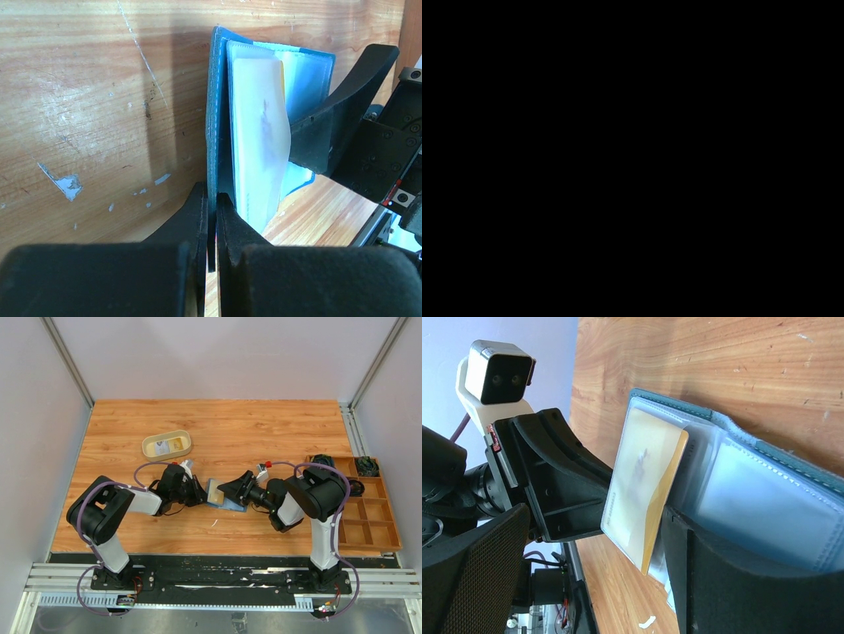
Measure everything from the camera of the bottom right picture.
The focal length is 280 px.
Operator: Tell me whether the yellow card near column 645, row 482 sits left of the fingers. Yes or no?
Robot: No
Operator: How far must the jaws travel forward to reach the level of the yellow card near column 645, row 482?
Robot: The axial distance from the jaws to the yellow card near column 645, row 482 is 1.3cm.
